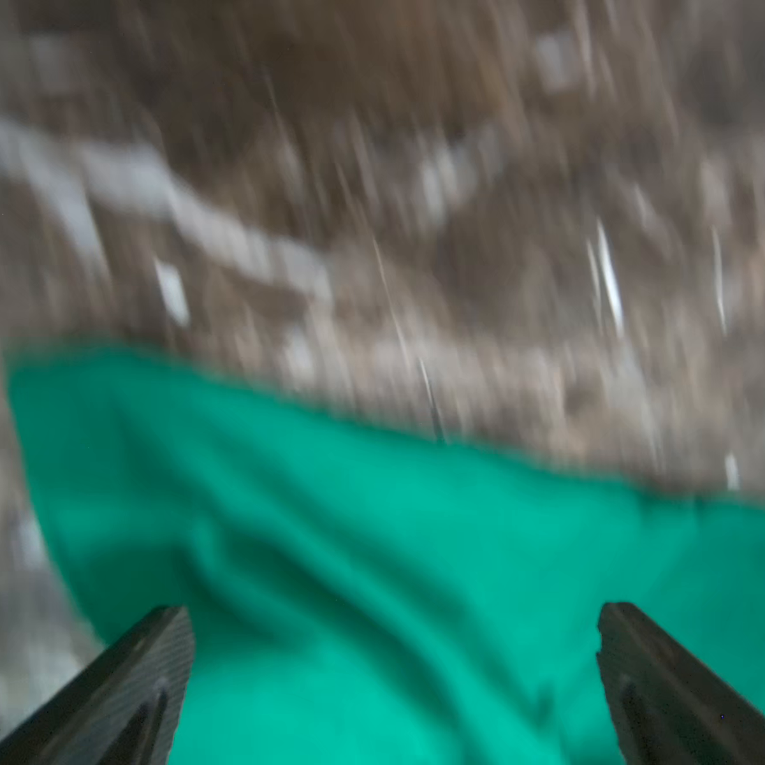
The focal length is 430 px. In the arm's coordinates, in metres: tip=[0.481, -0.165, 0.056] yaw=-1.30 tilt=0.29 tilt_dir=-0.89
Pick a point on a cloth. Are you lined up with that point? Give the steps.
Cloth: at (393, 575)
Going straight down, the gripper lands at: (357, 513)
Gap right in the image ~ 0.011 m
Gap up in the image ~ -0.025 m
Image right, in the arm's axes = (cos(yaw), sin(yaw)) = (cos(-1.30), sin(-1.30)) = (0.267, -0.964)
Image up, in the arm's axes = (-sin(yaw), cos(yaw)) = (0.964, 0.267)
Move = gap right * image right + gap up * image up = 0.011 * (0.267, -0.964) + (-0.025) * (0.964, 0.267) = (-0.021, -0.017) m
Goal = tip + move = (0.481, -0.165) + (-0.021, -0.017) = (0.460, -0.182) m
Length of the move = sqrt((-0.021)**2 + (-0.017)**2) = 0.027 m
Lined up (within 0.02 m)? 0.027 >= 0.02, so no
